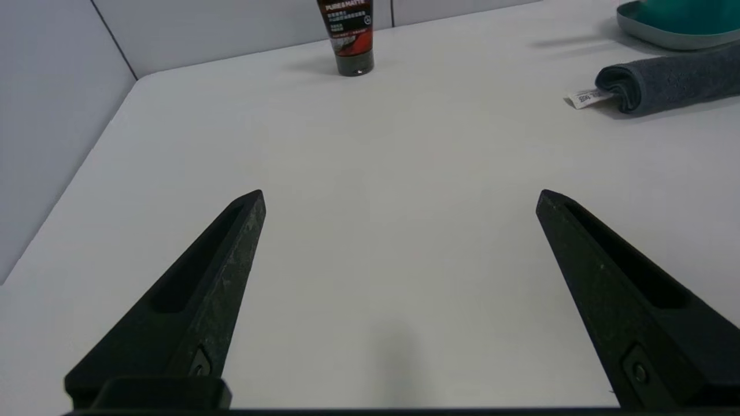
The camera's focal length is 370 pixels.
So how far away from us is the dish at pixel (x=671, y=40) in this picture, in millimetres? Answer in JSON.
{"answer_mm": 407}

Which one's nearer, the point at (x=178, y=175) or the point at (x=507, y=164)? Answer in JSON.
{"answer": "point at (x=507, y=164)"}

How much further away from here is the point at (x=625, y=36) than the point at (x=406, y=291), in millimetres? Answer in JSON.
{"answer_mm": 232}

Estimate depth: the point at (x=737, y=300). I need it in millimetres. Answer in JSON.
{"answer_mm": 202}

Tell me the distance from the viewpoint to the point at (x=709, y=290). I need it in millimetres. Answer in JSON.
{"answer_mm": 208}

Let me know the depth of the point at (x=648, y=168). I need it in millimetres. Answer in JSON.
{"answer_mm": 286}

